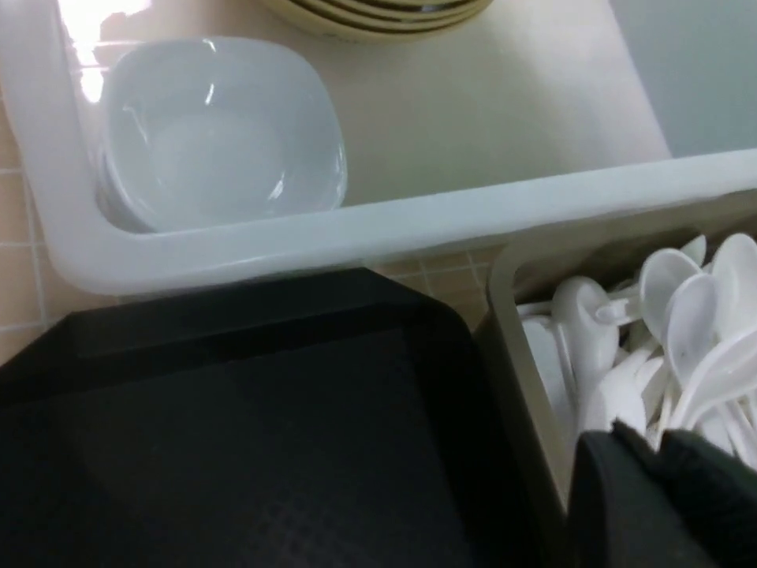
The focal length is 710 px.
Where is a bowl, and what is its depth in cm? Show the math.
Location: (225, 155)
Edge pixels: (102, 142), (336, 120)
Apparent size = sqrt((336 - 102)^2 + (142 - 120)^2) = 235 px
Actual size ≈ 13.0 cm
Distance from the camera = focal length * actual size / apparent size = 710 * 13.0 / 235 = 39.3 cm
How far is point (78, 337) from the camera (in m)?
0.365
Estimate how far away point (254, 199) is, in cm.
39.9
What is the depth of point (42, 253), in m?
0.403
